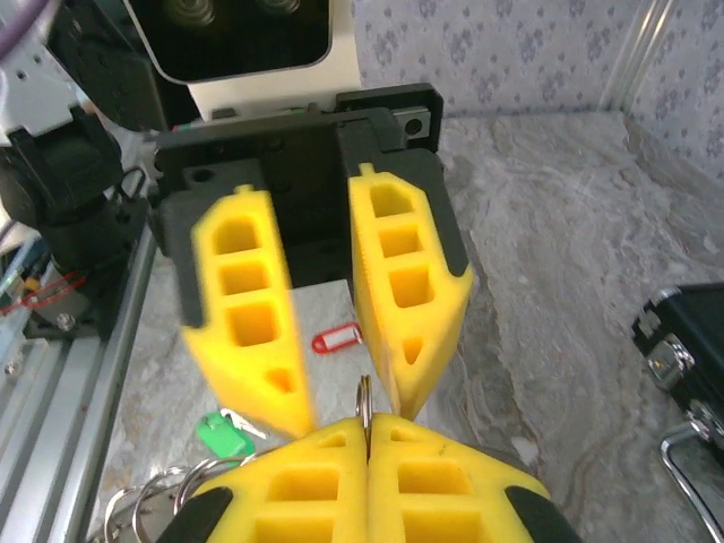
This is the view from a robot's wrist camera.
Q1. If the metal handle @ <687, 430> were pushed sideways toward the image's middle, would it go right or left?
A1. left

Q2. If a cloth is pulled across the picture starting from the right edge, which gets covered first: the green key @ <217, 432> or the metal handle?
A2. the metal handle

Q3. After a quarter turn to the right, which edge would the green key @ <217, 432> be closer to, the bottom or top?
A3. top

